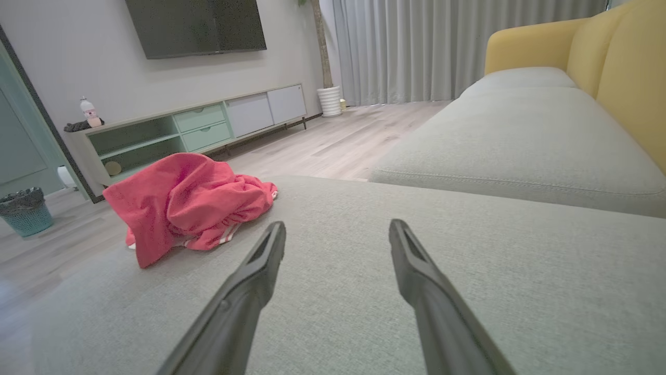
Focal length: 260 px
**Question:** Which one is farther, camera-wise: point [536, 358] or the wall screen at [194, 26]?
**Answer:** wall screen at [194, 26]

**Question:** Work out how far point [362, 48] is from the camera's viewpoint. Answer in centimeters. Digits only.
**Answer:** 360.8

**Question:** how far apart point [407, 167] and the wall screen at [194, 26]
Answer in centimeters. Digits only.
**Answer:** 246.7

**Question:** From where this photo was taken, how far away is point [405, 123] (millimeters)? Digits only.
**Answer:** 2463

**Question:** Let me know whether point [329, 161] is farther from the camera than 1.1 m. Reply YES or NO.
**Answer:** YES

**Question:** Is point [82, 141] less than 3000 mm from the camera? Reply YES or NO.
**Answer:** YES

